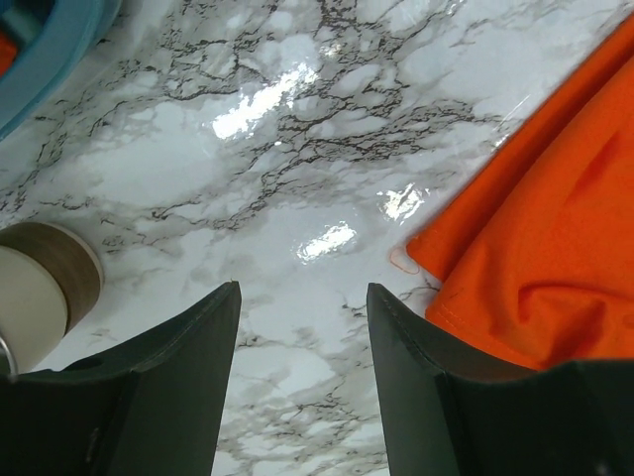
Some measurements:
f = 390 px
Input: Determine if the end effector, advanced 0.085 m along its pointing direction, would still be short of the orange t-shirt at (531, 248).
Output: no
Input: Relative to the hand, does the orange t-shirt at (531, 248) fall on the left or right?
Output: right
